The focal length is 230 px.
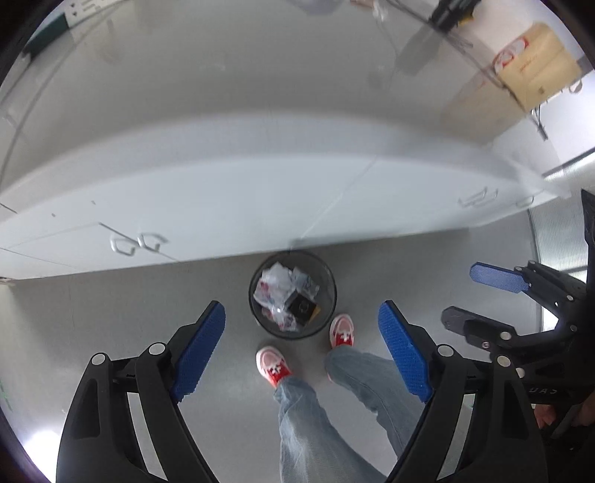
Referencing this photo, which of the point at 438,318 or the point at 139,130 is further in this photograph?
the point at 438,318

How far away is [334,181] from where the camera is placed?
28.1 centimetres

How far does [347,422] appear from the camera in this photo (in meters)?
0.76

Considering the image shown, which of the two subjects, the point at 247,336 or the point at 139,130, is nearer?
the point at 139,130

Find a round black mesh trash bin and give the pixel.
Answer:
(292, 295)

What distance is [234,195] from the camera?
0.27 m

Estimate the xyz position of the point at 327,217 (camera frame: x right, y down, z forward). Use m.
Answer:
(0.060, -0.057, 0.465)

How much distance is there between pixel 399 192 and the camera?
35.5cm

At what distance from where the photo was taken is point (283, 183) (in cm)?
26.5

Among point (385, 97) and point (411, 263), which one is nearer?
point (385, 97)

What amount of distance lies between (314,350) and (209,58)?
2.853 feet

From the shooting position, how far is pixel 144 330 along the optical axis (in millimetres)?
669

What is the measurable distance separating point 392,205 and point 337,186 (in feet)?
0.64

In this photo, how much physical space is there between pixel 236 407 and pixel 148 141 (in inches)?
35.26

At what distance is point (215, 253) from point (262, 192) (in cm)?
46.9

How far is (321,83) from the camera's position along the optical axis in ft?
0.42

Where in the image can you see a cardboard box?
(534, 64)

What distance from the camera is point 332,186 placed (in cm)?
29.8

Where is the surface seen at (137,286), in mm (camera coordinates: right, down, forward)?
(-600, 154, 695)
